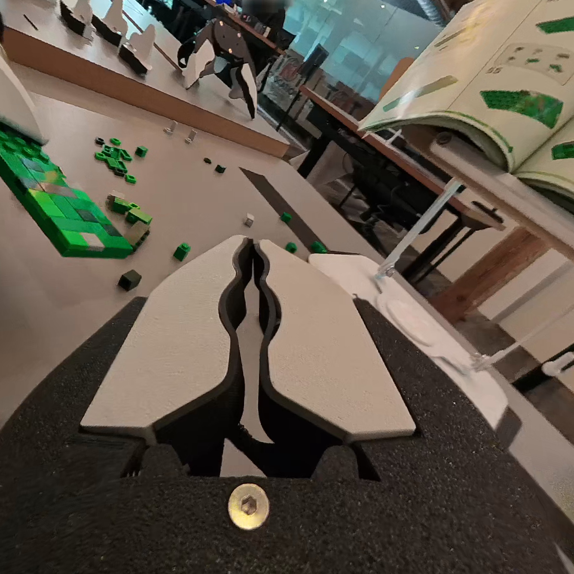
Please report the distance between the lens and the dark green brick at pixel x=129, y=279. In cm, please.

19.4 cm.

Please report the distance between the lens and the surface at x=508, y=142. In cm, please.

27.6 cm.

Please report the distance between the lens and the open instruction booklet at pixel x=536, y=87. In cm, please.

27.2 cm.

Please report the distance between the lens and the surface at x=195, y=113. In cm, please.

48.3 cm.

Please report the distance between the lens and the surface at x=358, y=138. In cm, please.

187.9 cm.

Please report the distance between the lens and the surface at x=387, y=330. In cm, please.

8.9 cm.

